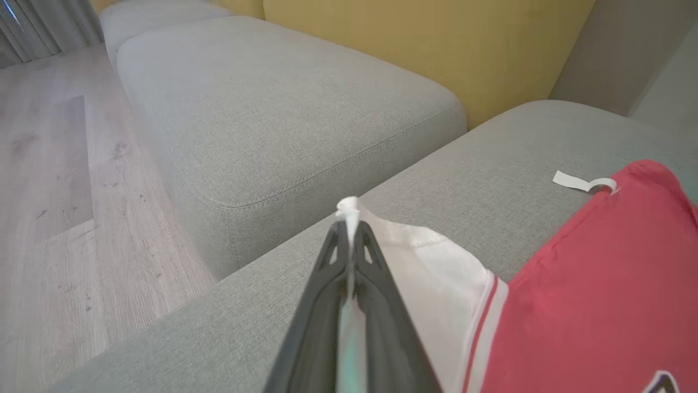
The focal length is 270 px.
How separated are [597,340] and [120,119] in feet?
5.483

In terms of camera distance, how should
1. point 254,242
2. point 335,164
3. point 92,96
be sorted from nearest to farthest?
1. point 254,242
2. point 335,164
3. point 92,96

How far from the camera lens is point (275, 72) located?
0.557 metres

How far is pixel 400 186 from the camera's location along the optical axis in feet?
1.052

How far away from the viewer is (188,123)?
0.456 meters

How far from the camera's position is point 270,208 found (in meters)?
0.358

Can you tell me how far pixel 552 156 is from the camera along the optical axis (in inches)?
13.12

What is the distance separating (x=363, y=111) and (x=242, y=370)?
16.18 inches

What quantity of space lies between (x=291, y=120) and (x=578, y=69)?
73.4 centimetres

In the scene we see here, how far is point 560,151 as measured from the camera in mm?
342

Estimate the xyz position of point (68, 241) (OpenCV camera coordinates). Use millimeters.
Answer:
(-794, 95, 719)

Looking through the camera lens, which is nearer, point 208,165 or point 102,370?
point 102,370

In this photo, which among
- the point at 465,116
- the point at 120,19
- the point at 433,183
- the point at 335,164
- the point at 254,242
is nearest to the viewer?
the point at 433,183

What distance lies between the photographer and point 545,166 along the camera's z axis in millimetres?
317

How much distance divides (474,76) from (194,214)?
1.961 feet

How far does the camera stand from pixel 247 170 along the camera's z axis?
370 millimetres

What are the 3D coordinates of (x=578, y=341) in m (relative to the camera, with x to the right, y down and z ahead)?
(0.152, 0.088, 0.169)

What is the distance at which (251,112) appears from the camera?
449 mm

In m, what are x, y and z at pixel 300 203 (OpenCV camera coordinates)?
(-0.068, -0.007, 0.376)

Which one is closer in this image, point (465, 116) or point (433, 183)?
point (433, 183)

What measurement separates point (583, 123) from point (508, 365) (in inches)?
17.03

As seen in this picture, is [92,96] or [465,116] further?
[92,96]

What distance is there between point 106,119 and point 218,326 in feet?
5.029
